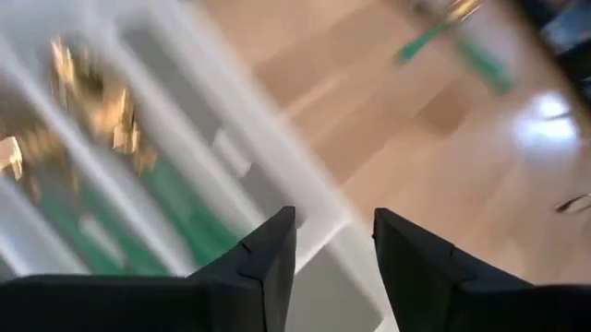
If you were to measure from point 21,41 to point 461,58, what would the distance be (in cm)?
45.5

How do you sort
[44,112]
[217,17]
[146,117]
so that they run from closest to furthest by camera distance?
[44,112] → [146,117] → [217,17]

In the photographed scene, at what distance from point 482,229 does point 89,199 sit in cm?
38.9

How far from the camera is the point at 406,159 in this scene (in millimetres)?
328

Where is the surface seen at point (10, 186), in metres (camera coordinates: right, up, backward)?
(-0.188, -0.012, -0.193)

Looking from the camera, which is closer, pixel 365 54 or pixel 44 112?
pixel 44 112

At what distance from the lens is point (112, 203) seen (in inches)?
8.47

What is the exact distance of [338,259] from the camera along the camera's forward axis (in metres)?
0.27

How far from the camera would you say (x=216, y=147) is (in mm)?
253

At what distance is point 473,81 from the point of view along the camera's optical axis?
0.40m

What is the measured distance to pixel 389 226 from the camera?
87 mm

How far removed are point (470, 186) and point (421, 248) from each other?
32.9cm

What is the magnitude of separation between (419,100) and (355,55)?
0.310 feet

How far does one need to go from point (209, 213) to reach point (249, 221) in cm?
3.3

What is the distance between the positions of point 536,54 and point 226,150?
50.8 cm

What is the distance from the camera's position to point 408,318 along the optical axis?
0.08m

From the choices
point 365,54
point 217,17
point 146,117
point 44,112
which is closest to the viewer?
point 44,112

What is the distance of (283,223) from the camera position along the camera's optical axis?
0.293 ft

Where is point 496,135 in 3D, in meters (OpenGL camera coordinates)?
(0.259, 0.044, -0.388)

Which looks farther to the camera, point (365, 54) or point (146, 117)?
point (365, 54)

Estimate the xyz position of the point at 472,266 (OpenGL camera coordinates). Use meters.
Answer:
(0.037, -0.021, -0.063)

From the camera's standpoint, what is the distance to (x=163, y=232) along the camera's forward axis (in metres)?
0.22

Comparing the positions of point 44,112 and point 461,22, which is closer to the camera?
point 44,112
